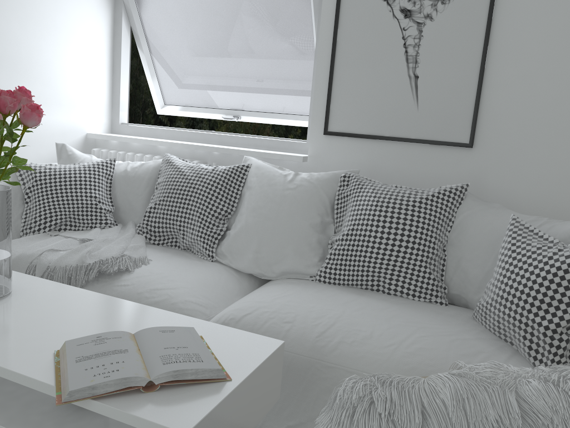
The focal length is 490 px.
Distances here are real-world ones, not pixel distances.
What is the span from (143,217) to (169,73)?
1358 mm

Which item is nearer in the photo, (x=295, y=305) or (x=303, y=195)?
(x=295, y=305)

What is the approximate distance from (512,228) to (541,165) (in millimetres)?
693

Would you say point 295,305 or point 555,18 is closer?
point 295,305

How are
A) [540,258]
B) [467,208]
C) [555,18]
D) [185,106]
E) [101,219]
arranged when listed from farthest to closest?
[185,106] > [101,219] > [555,18] > [467,208] > [540,258]

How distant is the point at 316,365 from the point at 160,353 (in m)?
0.61

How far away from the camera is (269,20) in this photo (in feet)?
9.23

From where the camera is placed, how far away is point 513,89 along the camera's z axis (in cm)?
218

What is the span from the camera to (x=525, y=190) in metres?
2.21

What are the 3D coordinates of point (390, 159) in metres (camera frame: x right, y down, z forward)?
(0.52, -0.27, 2.42)

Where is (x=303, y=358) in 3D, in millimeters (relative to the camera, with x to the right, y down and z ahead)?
(58, 448, 1538)

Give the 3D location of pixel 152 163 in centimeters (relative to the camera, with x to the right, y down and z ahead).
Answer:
(-69, -26, 256)

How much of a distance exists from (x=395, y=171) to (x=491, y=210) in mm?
619

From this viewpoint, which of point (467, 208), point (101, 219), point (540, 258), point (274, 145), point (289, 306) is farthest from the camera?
point (274, 145)

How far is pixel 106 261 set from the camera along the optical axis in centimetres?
193

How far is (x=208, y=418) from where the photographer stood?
93 centimetres

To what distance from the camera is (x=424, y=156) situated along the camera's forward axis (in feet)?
7.73

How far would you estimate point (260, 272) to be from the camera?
81.1 inches

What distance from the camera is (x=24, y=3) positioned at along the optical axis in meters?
2.52

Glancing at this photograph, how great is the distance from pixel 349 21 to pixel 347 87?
31 centimetres

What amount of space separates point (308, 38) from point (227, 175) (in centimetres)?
102

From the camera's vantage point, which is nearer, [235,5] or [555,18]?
[555,18]

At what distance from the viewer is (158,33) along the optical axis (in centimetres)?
315
